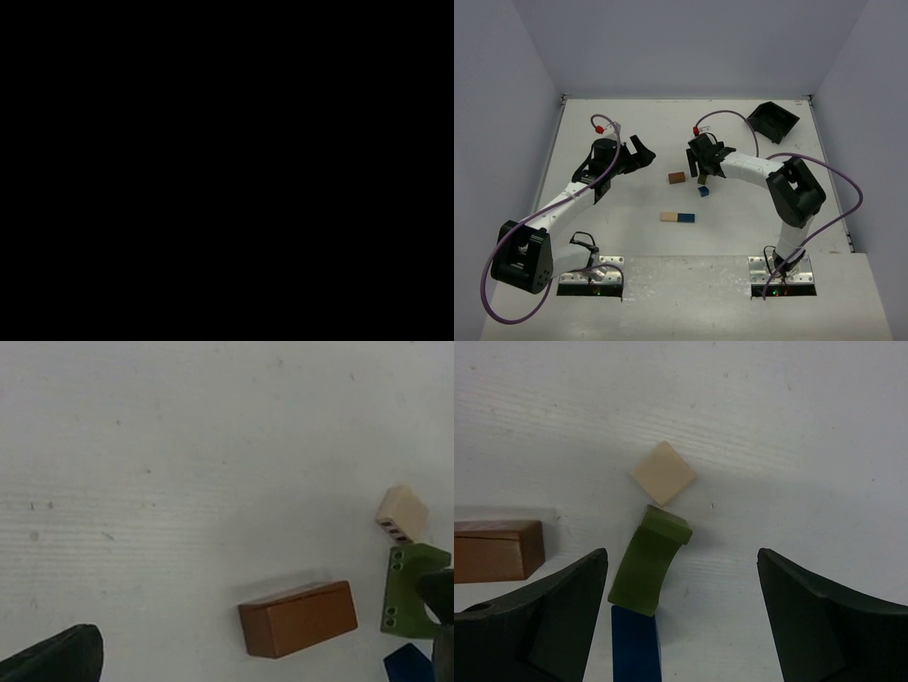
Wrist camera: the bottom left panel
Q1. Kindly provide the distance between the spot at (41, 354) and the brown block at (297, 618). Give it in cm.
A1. 18.1

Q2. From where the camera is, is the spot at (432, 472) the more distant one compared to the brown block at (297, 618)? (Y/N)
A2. Y

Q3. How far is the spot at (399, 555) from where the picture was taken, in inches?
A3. 14.4

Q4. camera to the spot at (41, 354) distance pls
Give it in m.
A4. 0.280

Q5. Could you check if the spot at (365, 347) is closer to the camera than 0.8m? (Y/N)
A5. Y

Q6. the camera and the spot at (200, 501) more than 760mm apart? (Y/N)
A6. N

